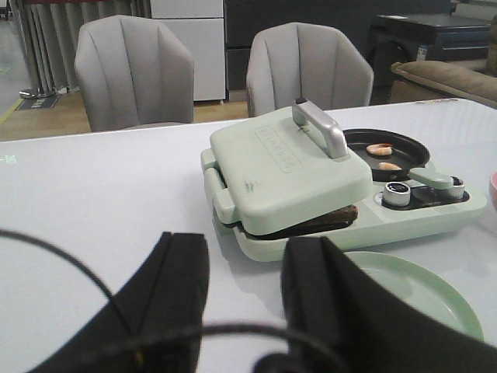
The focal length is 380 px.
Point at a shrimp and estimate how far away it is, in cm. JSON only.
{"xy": [377, 149], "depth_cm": 65.8}
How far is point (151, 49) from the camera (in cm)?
167.1
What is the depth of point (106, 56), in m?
1.597
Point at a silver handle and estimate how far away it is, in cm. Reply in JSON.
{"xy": [304, 110], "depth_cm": 52.7}
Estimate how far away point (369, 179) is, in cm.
44.5
